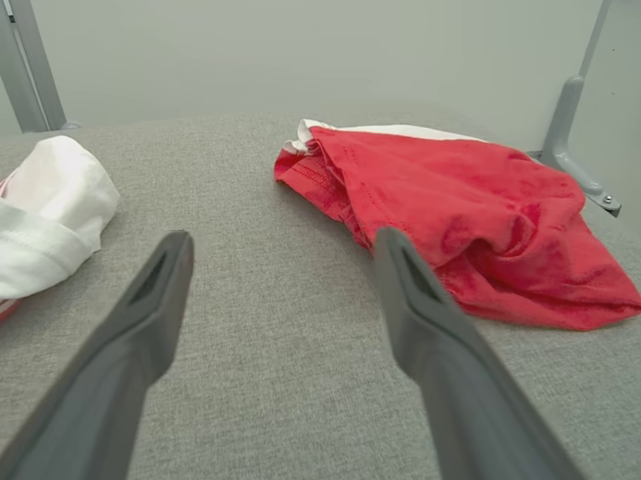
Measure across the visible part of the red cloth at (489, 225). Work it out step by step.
Real size ≈ 18.7 cm
Edges: (338, 130), (632, 315)
Size in pixels = √((632 − 338)² + (315 − 130)²) = 347 px
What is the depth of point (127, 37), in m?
0.704
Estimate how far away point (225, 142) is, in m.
0.398
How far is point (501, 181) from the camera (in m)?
0.287
